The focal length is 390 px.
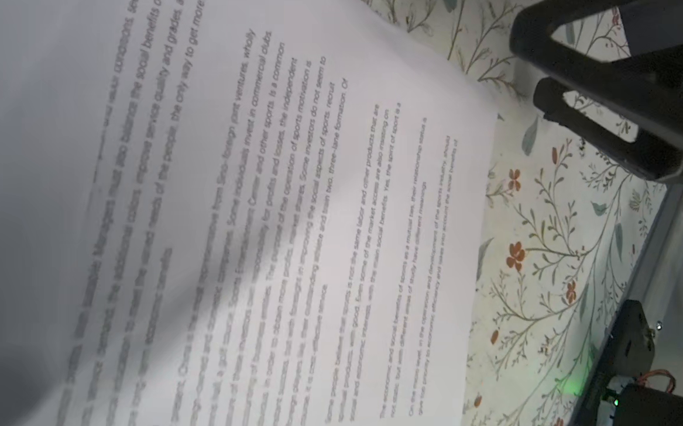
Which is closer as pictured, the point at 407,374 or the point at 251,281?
the point at 251,281

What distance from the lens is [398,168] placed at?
19.4 cm

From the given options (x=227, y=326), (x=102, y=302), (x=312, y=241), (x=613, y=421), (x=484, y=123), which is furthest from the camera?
(x=613, y=421)

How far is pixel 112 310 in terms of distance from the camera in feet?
0.411

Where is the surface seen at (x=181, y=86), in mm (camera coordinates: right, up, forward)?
(-54, 40, 139)

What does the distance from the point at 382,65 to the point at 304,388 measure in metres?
0.141

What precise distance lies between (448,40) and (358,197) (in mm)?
104

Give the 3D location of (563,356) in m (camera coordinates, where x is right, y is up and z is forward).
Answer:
(0.165, -0.099, 0.281)

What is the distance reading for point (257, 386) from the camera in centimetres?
15.0

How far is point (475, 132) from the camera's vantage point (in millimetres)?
229

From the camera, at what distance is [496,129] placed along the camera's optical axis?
24.0 cm

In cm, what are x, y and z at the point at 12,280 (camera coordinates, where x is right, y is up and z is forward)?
(-9.0, -1.8, 11.3)

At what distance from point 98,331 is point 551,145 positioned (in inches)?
11.15

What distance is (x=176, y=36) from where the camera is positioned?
0.456 ft

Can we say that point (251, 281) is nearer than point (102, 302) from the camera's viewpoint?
No

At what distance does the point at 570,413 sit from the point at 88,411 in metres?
0.308

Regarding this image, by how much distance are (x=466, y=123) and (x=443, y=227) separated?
59mm

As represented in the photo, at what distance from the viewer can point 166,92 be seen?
136mm

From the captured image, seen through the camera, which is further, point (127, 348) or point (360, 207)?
point (360, 207)

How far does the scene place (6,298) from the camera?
11.2 cm

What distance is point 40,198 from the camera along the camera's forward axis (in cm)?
11.7

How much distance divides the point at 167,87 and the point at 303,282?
0.083 m

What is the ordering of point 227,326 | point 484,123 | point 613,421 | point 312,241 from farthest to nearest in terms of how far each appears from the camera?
point 613,421 > point 484,123 > point 312,241 > point 227,326
